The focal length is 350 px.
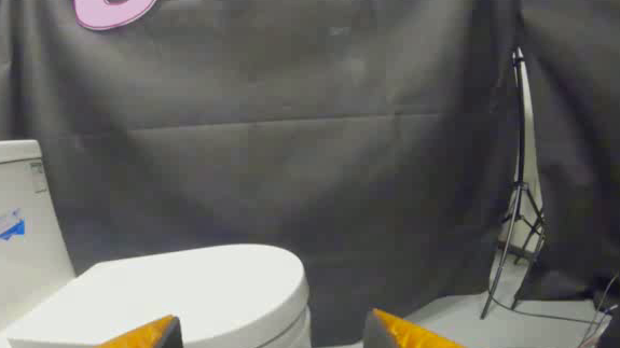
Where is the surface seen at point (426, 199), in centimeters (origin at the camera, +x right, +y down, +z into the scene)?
(30.3, 7.4, 88.0)

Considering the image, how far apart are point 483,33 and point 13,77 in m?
1.307

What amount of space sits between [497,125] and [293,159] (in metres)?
0.598

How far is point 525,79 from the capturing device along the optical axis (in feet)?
3.157

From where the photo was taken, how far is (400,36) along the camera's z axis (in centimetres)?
81.6

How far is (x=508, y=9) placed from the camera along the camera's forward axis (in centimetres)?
83.5

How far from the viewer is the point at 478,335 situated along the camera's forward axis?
33.06 inches

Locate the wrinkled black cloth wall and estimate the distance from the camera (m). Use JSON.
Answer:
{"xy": [265, 109], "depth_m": 0.805}

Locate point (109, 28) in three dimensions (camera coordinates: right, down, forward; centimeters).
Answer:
(-51.0, -44.8, 74.4)

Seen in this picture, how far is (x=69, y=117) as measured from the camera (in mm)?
756

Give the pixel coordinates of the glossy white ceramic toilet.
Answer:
(222,306)

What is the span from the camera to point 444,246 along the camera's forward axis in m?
0.942

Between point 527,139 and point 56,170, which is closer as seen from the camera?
point 56,170

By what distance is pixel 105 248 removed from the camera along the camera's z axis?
812mm

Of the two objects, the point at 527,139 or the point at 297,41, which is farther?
the point at 527,139

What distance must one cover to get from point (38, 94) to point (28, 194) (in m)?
0.416

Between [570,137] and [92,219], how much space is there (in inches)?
55.05

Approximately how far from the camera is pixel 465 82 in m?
0.843

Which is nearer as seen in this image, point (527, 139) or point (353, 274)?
point (353, 274)
